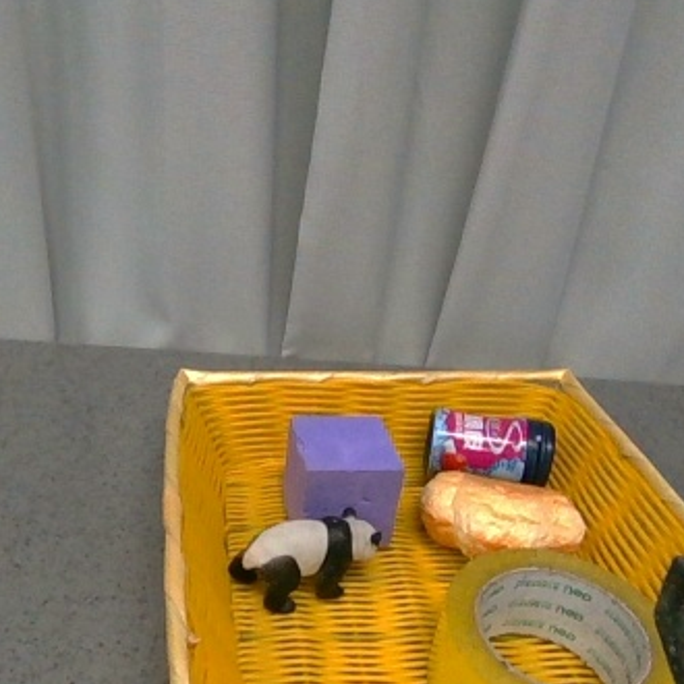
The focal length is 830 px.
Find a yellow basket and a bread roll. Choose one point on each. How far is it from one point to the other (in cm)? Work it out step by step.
Yellow basket: pixel (328, 678), depth ≈ 43.1 cm
Bread roll: pixel (475, 515), depth ≈ 47.4 cm
Difference across the image ≈ 12.1 cm
Depth difference = 47.4 − 43.1 = 4.3 cm
Total distance = √(difference across the image² + depth difference²) = √(12.1² + 4.3²) = 12.8 cm
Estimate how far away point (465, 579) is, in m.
0.424
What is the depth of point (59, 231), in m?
0.685
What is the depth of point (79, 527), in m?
0.531
